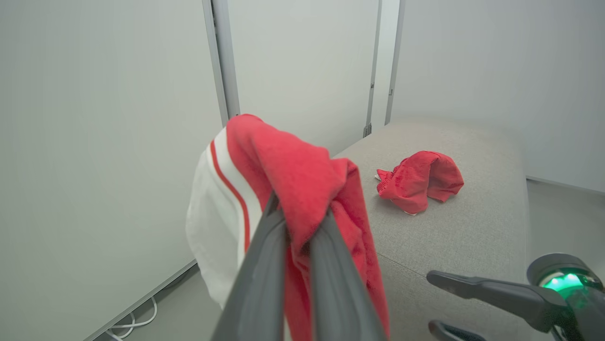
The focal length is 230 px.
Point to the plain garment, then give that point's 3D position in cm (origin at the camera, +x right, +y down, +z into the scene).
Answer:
[420, 182], at (24.3, 3.9, 47.4)

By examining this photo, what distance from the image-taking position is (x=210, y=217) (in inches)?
4.96

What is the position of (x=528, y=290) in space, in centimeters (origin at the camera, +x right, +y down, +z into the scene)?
(15.1, 8.5, 14.5)

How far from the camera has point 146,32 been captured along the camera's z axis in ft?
1.65

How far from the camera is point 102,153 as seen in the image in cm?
49.3

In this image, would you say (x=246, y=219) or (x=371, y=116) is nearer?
(x=246, y=219)

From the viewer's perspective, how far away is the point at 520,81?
3.440 ft

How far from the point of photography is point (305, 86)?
99.8 cm

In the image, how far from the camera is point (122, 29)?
46.8 cm

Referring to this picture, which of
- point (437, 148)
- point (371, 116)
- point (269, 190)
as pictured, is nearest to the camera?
point (269, 190)

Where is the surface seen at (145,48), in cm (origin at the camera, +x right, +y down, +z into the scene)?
(-35.7, -26.0, 51.1)

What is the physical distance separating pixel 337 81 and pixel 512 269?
1.03 m

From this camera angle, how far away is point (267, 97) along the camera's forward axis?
847 millimetres

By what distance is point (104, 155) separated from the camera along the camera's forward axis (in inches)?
19.55

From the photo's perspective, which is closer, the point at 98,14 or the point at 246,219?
the point at 246,219

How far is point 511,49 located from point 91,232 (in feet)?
5.52

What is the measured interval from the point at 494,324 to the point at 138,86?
812 mm

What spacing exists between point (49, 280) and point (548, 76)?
1849 millimetres
